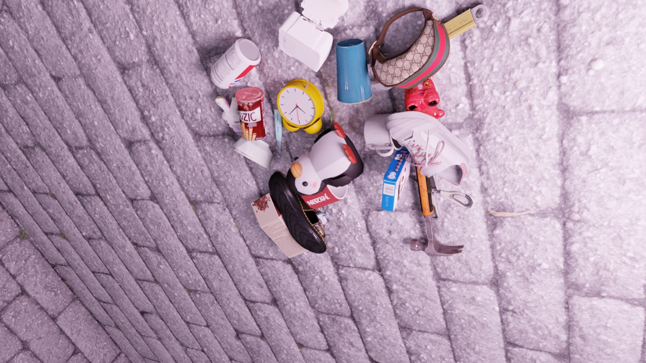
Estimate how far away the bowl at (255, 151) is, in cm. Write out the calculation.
Edge pixels: (234, 143), (270, 162)
Real size parallel to the image plane ≈ 11.2 cm
Apparent size = sqrt((270 - 234)^2 + (162 - 143)^2) = 41 px
Focal length ≈ 460 px
Distance = focal length * real size / apparent size = 460 * 11.2 / 41 = 125.7 cm
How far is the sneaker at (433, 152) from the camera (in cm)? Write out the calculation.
Edge pixels: (391, 114), (464, 177)
Real size parallel to the image plane ≈ 20.3 cm
Apparent size = sqrt((464 - 391)^2 + (177 - 114)^2) = 96 px
Distance = focal length * real size / apparent size = 460 * 20.3 / 96 = 97.3 cm
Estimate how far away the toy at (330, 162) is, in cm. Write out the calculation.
Edge pixels: (295, 192), (352, 142)
Real size parallel to the image plane ≈ 18.5 cm
Apparent size = sqrt((352 - 295)^2 + (192 - 142)^2) = 76 px
Distance = focal length * real size / apparent size = 460 * 18.5 / 76 = 112.0 cm
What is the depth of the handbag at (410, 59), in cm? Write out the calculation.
Edge pixels: (409, 8), (409, 88)
Real size parallel to the image plane ≈ 15.6 cm
Apparent size = 88 - 8 = 80 px
Distance = focal length * real size / apparent size = 460 * 15.6 / 80 = 89.7 cm
